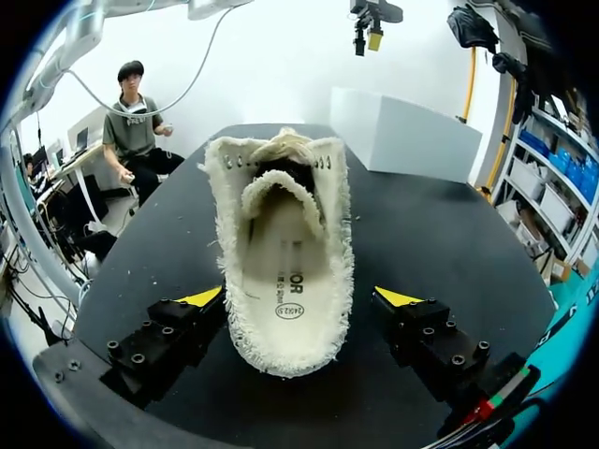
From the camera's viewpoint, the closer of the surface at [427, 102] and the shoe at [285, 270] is the shoe at [285, 270].
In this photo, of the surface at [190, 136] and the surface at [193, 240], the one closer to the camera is the surface at [193, 240].
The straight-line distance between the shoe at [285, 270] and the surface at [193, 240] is 11.3 cm.
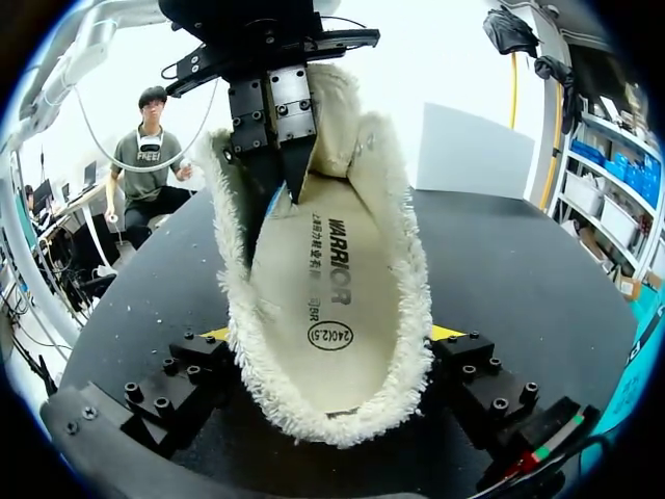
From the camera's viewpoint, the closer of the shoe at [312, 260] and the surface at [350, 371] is the surface at [350, 371].
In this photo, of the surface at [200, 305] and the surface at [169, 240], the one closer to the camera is the surface at [200, 305].
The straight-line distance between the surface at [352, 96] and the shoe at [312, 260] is 9.3 cm.
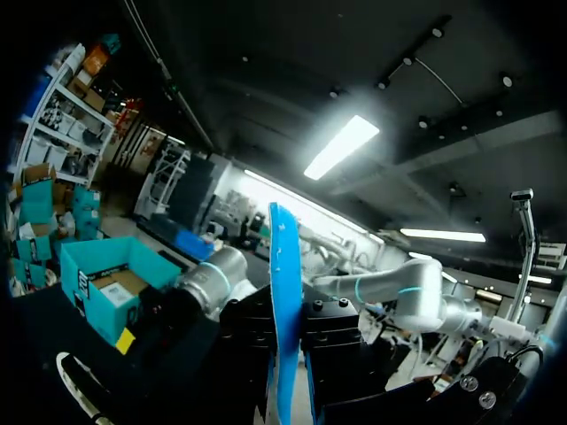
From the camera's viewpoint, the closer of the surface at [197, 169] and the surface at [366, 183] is the surface at [197, 169].
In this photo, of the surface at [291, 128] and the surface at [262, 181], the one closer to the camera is the surface at [291, 128].
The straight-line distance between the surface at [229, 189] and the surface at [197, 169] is 323.8 cm.
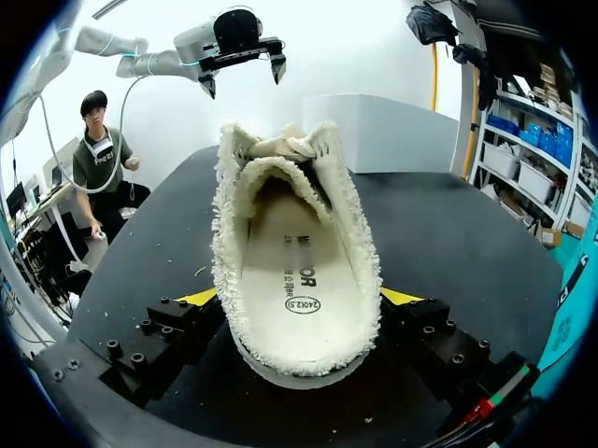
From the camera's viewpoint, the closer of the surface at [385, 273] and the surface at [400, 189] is the surface at [385, 273].
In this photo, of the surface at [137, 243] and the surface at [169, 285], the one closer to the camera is the surface at [169, 285].
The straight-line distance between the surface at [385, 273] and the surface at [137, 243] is 25.4 cm.
